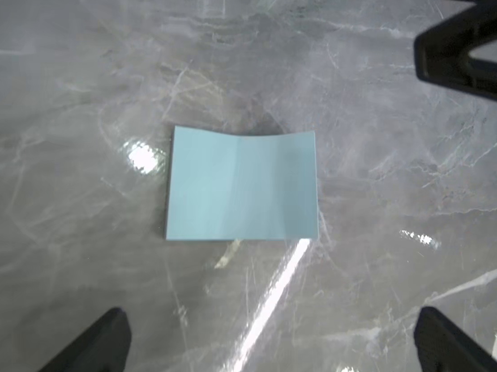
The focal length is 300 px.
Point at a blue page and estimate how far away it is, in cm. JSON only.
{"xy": [243, 182], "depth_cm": 16.1}
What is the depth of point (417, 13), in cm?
28.5
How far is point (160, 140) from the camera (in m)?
0.155
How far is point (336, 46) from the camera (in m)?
0.226
